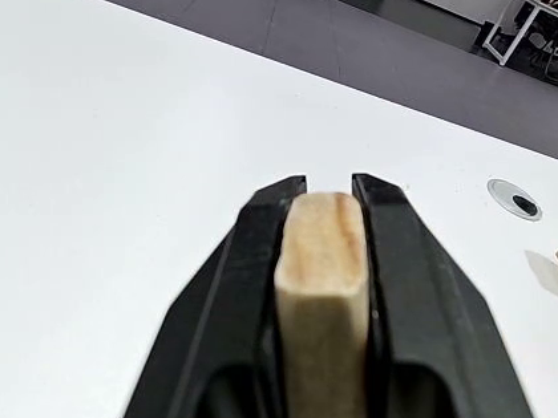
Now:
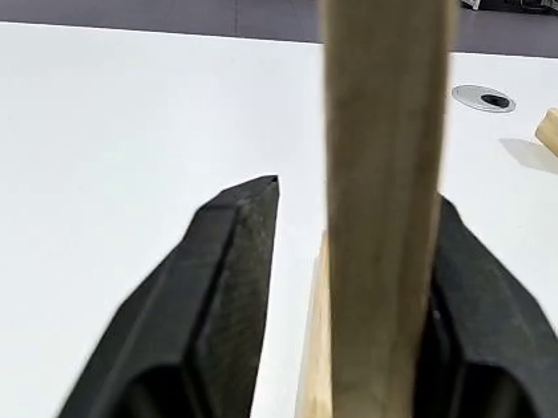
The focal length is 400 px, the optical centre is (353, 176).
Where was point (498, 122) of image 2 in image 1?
[525, 230]
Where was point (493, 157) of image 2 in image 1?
[517, 269]
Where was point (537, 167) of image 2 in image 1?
[554, 291]
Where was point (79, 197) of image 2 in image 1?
[154, 231]
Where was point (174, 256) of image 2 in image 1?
on the gripper
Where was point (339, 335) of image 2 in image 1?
on the gripper
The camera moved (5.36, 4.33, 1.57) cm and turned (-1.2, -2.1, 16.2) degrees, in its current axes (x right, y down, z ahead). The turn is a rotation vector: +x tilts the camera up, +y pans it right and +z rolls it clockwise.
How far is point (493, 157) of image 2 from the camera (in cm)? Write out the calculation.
In image 1: (517, 269)
Lens distortion: small
Without the rotation = (517, 269) rotated by (1.2, 2.1, -16.2) degrees = (552, 210)
Shift in x = 552 − 493 = 59 px
Pixels from centre = 552 − 353 = 199 px
Depth = (focal length × move right − pixels from centre × move ahead) ÷ shift = (400 × 5.36 − 199 × 1.57) ÷ 59 = (2144 − 312.43) ÷ 59 = 1831.57 ÷ 59 = 31.0 cm
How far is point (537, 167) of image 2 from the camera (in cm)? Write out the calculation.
In image 1: (554, 291)
Lens distortion: small
Without the rotation = (554, 291) rotated by (1.2, 2.1, -16.2) degrees = (595, 221)
Shift in x = 595 − 537 = 58 px
Pixels from centre = 595 − 353 = 242 px
Depth = (focal length × move right − pixels from centre × move ahead) ÷ shift = (400 × 5.36 − 242 × 1.57) ÷ 58 = (2144 − 379.94) ÷ 58 = 1764.06 ÷ 58 = 30.4 cm
